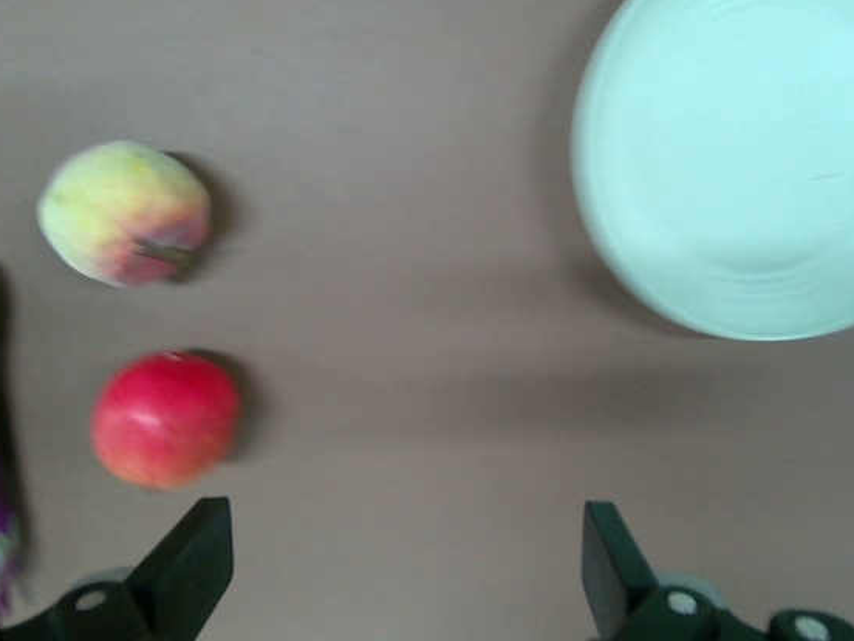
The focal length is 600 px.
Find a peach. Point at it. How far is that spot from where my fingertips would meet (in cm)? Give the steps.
Where the fingertips would meet: pixel (413, 514), depth ≈ 16.4 cm
Peach: pixel (124, 209), depth ≈ 30.0 cm
Forward = object depth − fingertip depth = 30.0 − 16.4 = 13.6 cm
Right of the fingertips ≈ -15.5 cm
Down from the fingertips ≈ -10.4 cm
Total distance = √(forward² + right² + down²) = √(13.6² + (-15.5)² + (-10.4)²) = 23.1 cm
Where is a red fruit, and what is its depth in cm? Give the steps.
Location: (164, 418)
Edge pixels: (153, 488), (176, 352)
Span in pixels = √((176 − 153)² + (488 − 352)²) = 138 px
True span ≈ 7.8 cm
Distance from the camera = focal length × true span ÷ span in pixels = 600 × 7.8 ÷ 138 = 33.9 cm
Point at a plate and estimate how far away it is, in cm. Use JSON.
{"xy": [760, 119], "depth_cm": 33.8}
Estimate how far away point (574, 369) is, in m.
0.383
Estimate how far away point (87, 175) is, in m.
0.300
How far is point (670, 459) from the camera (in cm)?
39.4
